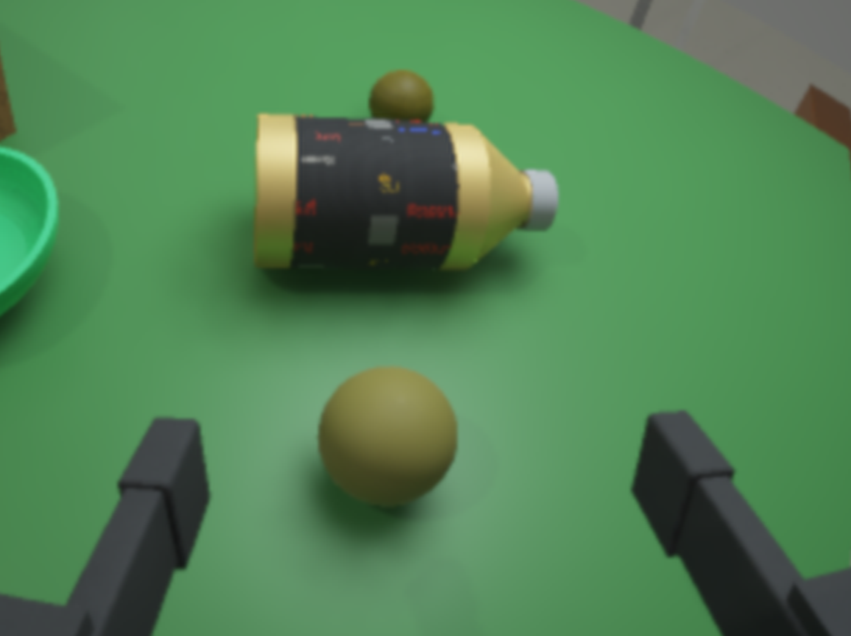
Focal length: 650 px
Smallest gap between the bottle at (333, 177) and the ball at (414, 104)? 4.9 cm
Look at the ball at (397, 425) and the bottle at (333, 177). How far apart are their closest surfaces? 5.9 cm
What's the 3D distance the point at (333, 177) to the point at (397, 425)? 10.6 cm
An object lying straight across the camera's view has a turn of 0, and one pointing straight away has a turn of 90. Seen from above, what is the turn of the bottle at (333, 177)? 10°
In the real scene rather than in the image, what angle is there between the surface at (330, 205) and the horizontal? 57°
